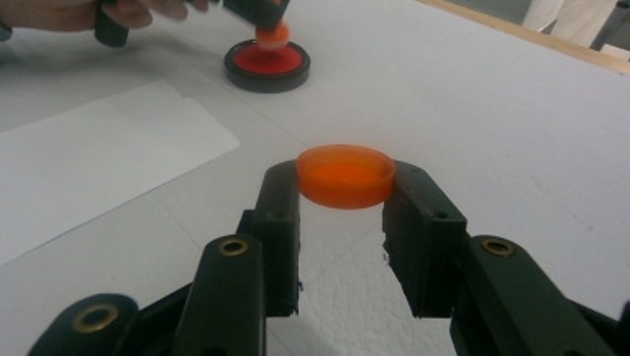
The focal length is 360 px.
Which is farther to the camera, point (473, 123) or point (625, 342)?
point (473, 123)

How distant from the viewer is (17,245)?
164 mm

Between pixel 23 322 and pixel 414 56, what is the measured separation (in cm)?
32.6

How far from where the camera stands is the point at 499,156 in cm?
23.2

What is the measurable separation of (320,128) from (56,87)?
0.196 m

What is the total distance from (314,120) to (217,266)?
193mm

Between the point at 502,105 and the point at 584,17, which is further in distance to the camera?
the point at 584,17

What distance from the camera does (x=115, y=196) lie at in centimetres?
18.9

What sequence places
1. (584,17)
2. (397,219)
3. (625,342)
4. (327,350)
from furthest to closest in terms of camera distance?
(584,17), (327,350), (397,219), (625,342)

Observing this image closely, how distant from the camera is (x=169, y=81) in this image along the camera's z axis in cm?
27.1

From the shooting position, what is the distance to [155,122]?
0.771 ft

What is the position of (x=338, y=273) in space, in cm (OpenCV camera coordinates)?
(1.1, 4.4, 16.5)

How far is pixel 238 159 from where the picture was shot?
0.215 metres

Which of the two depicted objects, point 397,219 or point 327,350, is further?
point 327,350

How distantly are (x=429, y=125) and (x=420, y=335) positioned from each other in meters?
0.150

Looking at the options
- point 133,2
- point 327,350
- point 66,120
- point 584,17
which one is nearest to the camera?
point 327,350

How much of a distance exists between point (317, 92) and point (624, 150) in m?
0.218

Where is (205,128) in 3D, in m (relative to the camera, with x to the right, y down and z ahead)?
(-0.072, -0.033, 0.234)

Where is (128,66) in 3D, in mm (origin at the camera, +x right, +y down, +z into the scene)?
(-150, -90, 283)

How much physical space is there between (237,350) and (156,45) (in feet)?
1.070

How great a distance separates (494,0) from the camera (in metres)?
1.416

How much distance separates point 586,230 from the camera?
0.634 ft

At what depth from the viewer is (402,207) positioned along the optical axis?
0.281 feet
